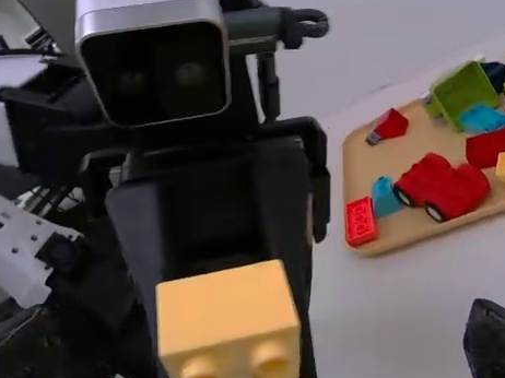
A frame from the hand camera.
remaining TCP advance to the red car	30 cm
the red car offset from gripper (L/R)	19 cm right
